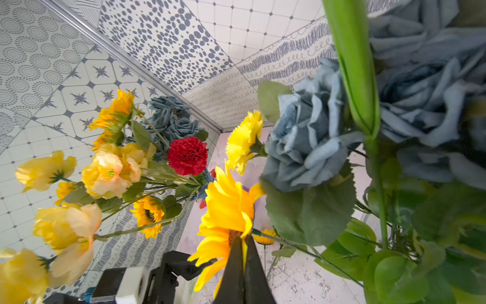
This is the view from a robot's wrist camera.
The leaf at <142, 137> lies at roughly 12.8 inches from the camera.
The camera sees the small sunflower at <145, 211> at a depth of 14.4 inches.
